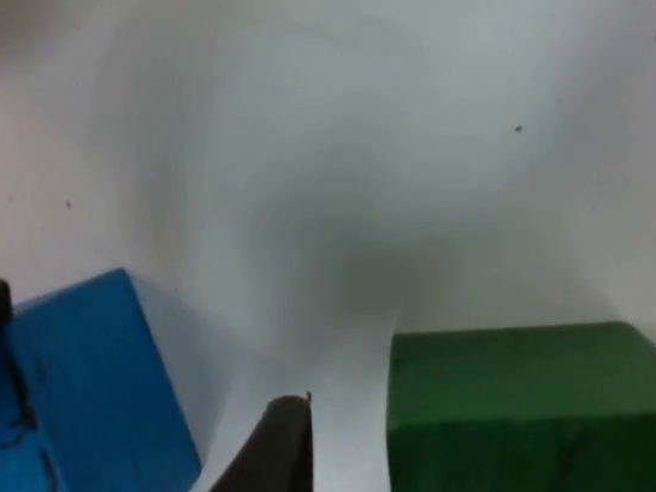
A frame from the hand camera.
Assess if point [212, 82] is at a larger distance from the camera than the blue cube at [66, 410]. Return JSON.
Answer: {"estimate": true}
